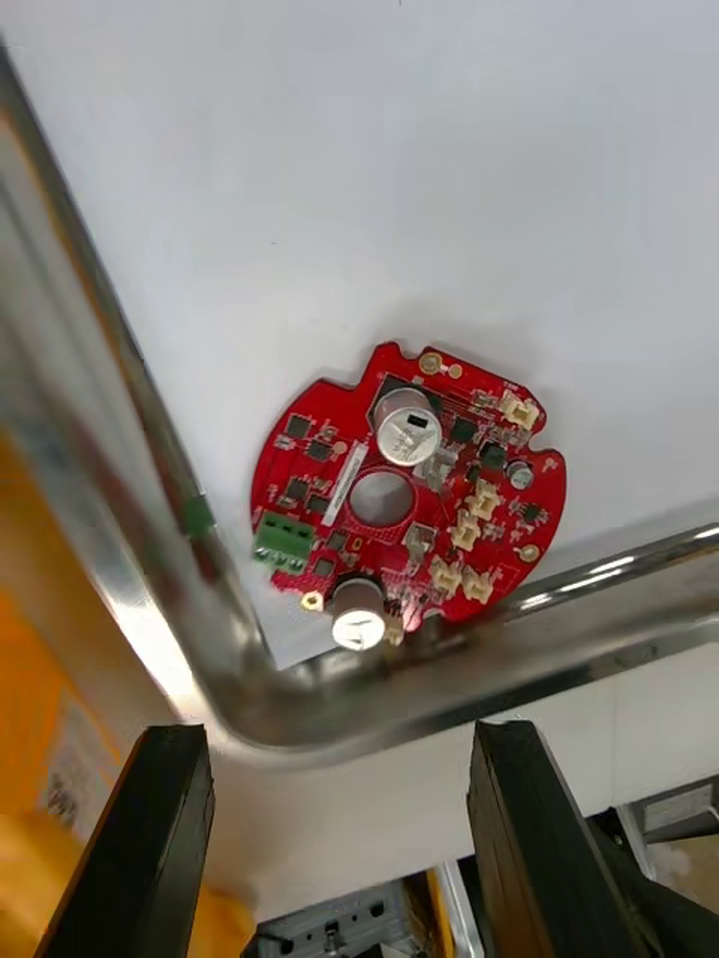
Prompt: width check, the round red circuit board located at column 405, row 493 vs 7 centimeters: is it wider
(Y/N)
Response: Y

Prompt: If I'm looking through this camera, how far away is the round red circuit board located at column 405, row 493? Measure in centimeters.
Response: 17.3 centimeters

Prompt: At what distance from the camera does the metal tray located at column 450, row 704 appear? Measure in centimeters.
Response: 18.7 centimeters

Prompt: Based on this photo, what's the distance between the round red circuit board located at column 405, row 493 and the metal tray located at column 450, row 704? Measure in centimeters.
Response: 7.2 centimeters

